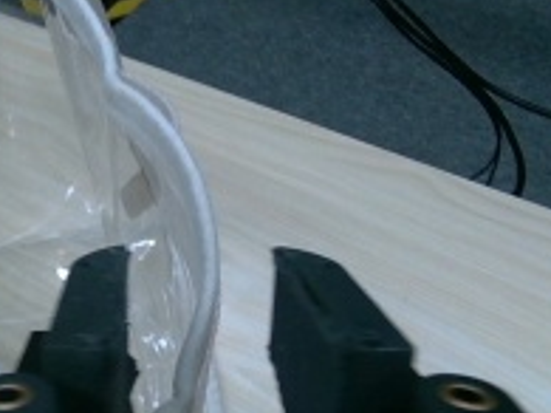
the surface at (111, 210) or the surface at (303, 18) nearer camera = The surface at (111, 210)
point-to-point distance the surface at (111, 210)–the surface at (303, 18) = 120.3cm
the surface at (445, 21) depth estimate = 148.2cm
